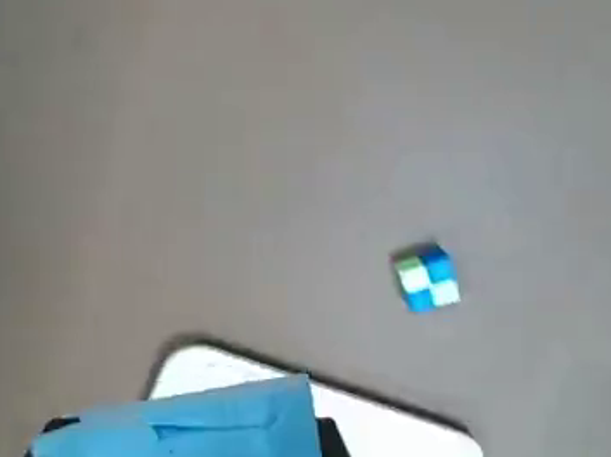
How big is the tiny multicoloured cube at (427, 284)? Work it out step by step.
Real size ≈ 5.3 cm
Endpoints: (416, 245), (434, 308)
Size in pixels = √((434 − 416)² + (308 − 245)²) = 66 px
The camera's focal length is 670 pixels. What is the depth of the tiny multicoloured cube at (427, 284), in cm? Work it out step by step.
Depth = focal length × real size / size in pixels = 670 × 5.3 / 66 = 53.8 cm
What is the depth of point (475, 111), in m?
0.513
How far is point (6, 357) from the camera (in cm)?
58.3
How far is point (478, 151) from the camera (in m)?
0.524
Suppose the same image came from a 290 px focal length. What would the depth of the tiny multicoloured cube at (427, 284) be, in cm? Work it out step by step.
Depth = focal length × real size / size in pixels = 290 × 5.3 / 66 = 23.3 cm
